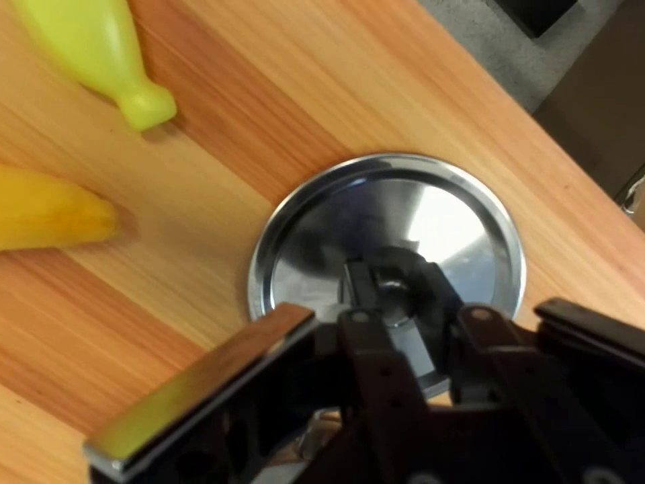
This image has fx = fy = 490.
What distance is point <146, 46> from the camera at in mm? 153 millimetres
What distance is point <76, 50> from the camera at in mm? 132 millimetres
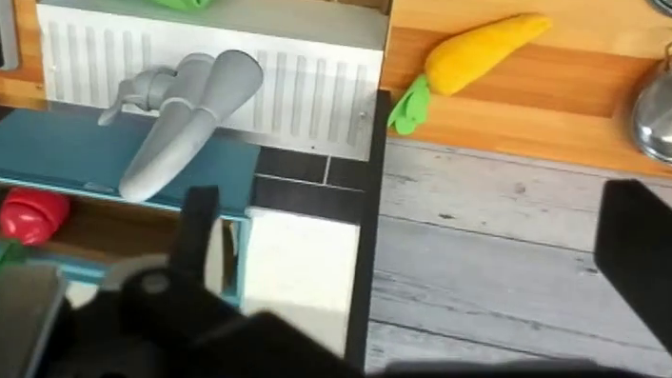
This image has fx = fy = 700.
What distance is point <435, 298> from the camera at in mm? 510 millimetres
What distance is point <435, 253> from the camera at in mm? 542 millimetres
